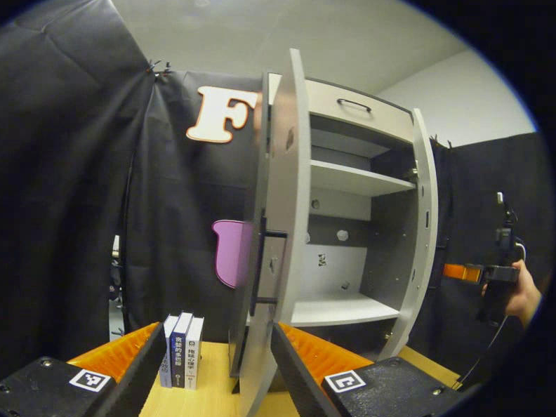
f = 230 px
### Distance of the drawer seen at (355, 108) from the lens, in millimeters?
577 millimeters

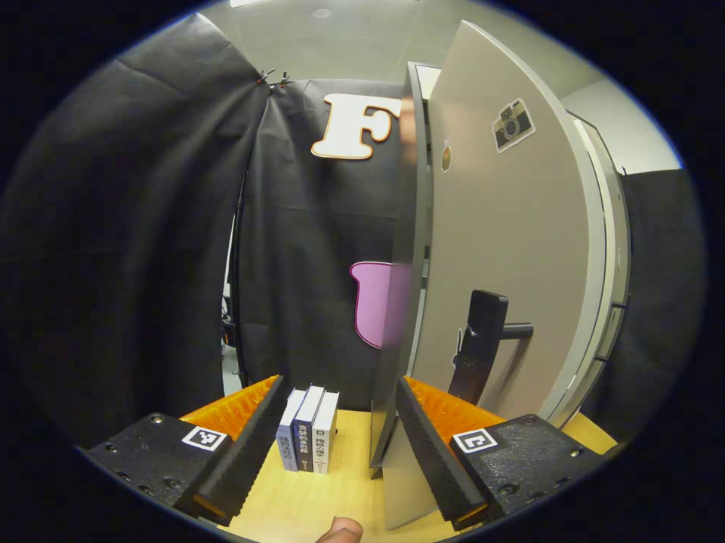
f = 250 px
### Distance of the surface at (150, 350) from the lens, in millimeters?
332 millimeters

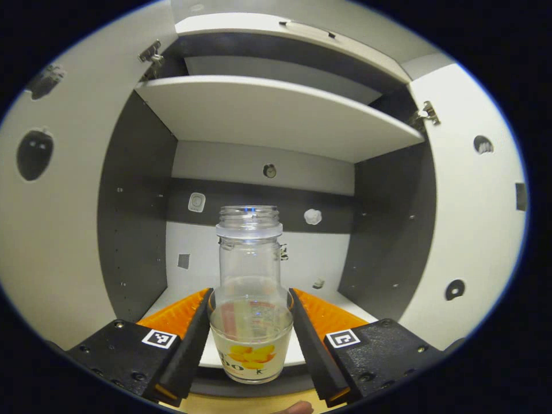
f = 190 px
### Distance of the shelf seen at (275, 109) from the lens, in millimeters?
250 millimeters

